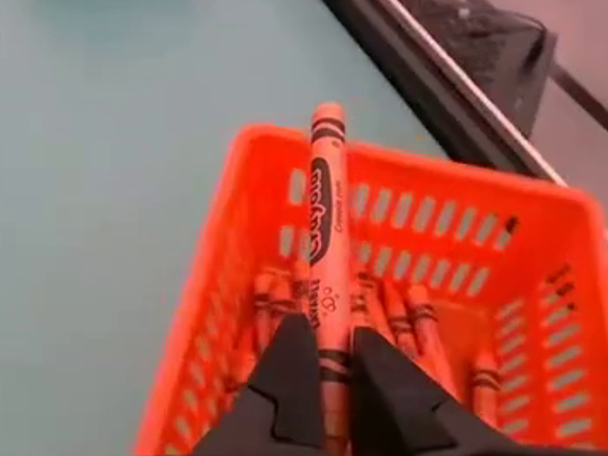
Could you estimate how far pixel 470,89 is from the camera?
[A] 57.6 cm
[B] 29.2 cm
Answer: B
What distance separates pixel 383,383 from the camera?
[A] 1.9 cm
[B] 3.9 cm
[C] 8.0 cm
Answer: C
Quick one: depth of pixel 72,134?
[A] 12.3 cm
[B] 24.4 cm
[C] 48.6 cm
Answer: B
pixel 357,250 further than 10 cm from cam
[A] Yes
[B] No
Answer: A
